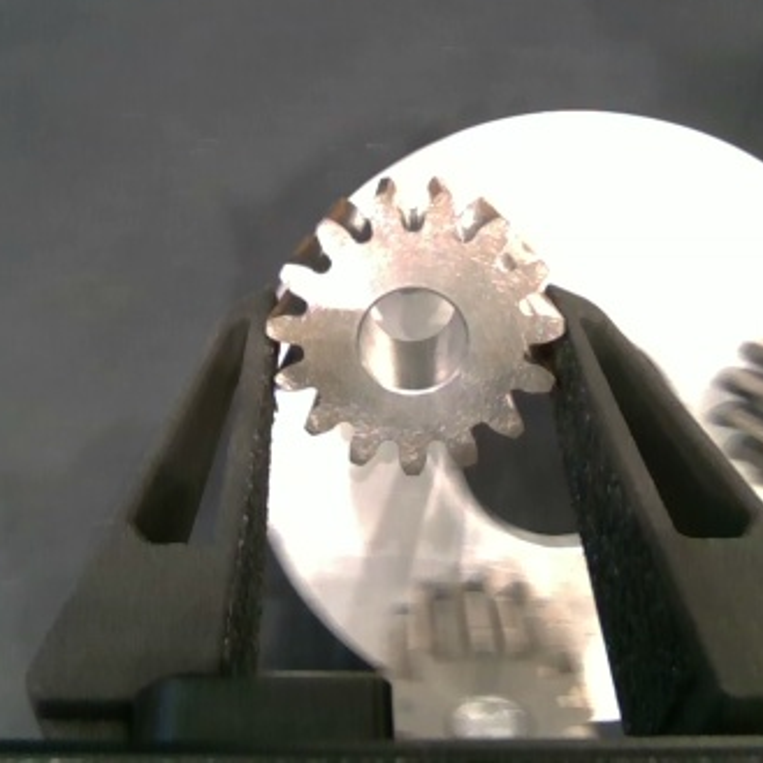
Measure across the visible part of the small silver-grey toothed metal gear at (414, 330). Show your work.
Physical size ≈ 3.9 cm
Endpoints: (309, 244), (520, 418)
Apparent size = √((520 − 309)² + (418 − 244)²) = 273 px
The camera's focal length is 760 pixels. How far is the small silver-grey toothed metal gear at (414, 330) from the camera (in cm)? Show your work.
Depth = focal length × physical size / apparent size = 760 × 3.9 / 273 = 10.9 cm
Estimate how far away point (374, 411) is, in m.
0.108
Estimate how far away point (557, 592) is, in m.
0.167
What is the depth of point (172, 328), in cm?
17.1
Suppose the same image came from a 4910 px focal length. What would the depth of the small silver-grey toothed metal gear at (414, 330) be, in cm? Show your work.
Depth = focal length × physical size / apparent size = 4910 × 3.9 / 273 = 70.1 cm
